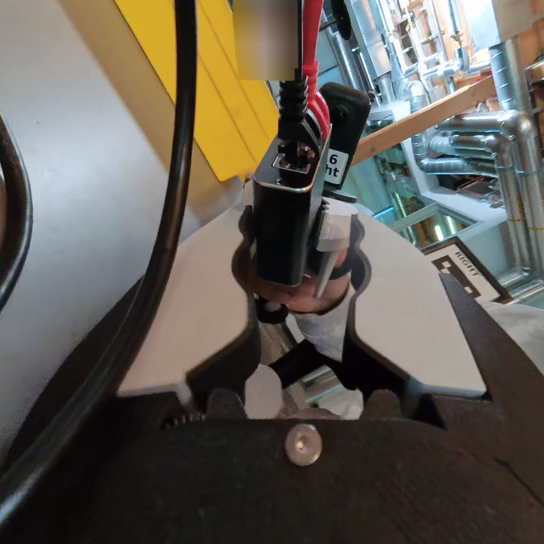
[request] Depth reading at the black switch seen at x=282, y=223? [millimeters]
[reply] About 113 millimeters.
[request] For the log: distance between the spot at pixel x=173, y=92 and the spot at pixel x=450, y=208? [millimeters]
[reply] About 4064 millimeters.
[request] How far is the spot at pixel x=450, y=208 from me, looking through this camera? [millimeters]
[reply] About 3583 millimeters.
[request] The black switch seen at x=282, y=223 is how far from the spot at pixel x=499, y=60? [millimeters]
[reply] About 3082 millimeters.
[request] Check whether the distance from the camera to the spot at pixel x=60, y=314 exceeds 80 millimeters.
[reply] Yes.
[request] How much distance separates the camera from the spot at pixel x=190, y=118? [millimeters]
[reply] About 86 millimeters.
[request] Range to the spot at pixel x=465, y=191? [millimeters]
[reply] About 3638 millimeters.
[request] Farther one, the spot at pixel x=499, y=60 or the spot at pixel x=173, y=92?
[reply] The spot at pixel x=499, y=60.
